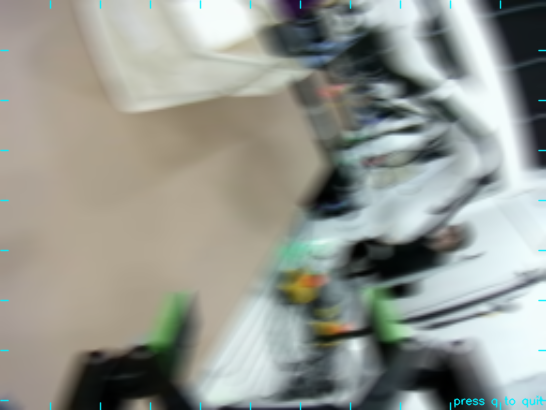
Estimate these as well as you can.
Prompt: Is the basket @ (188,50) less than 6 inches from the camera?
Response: no

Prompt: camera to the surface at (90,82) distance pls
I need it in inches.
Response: 12.5 inches

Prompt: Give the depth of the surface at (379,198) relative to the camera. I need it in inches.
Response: 40.8 inches

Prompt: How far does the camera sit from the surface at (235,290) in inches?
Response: 18.0 inches

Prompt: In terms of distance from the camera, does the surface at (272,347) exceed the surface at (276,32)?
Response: yes

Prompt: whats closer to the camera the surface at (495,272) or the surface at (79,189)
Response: the surface at (79,189)

